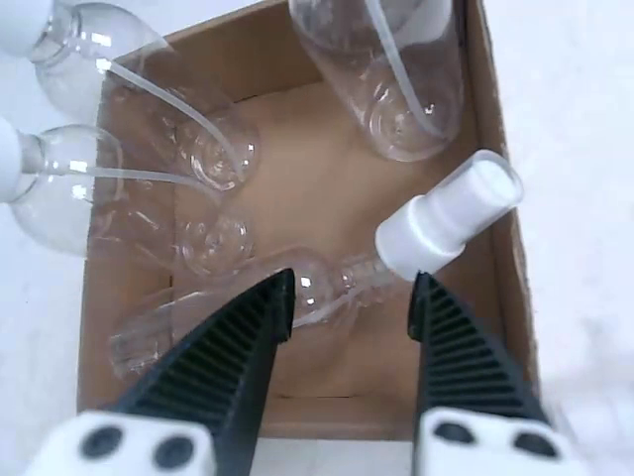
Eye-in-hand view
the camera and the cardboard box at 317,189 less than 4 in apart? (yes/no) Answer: no
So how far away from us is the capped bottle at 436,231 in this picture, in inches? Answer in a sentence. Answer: In camera coordinates, the capped bottle at 436,231 has a depth of 6 in.
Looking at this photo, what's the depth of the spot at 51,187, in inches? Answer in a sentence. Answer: The spot at 51,187 appears at a camera distance of 5 in.
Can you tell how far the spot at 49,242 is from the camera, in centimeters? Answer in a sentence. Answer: The camera sees the spot at 49,242 at a depth of 14 cm.
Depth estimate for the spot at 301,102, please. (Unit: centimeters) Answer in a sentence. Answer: Looking through the camera, the spot at 301,102 is about 23 cm away.
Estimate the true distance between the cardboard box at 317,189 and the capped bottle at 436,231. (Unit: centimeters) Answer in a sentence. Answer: distance from the cardboard box at 317,189 to the capped bottle at 436,231 is roughly 8 cm
